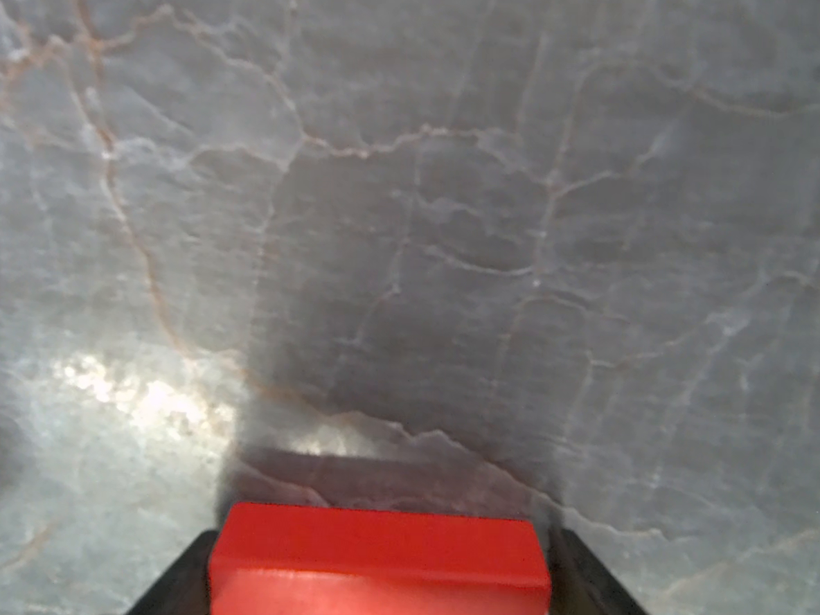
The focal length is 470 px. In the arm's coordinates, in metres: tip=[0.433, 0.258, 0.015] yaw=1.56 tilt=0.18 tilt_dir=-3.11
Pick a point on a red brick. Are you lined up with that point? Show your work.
Red brick: at (379, 604)
Where the gripper would land: (380, 566)
Error right in the image ≈ 0.000 m
Error up in the image ≈ 0.006 m (measured parallel to the ground, though from here the point appears below the landing spot)
Image right, in the arm's axes = (cos(yaw), sin(yaw)) = (cos(1.56), sin(1.56)) = (0.011, 1.000)
Image up, in the arm's axes = (-sin(yaw), cos(yaw)) = (-1.000, 0.011)
Move = error right * image right + error up * image up = 0.000 * (0.011, 1.000) + 0.006 * (-1.000, 0.011) = (-0.006, 0.000) m
Target = tip + move = (0.433, 0.258) + (-0.006, 0.000) = (0.427, 0.258) m
Distance to move = sqrt((-0.006)^2 + 0.000^2) = 0.006 m
Lined up (within 0.02 m)? 0.006 < 0.02, so yes
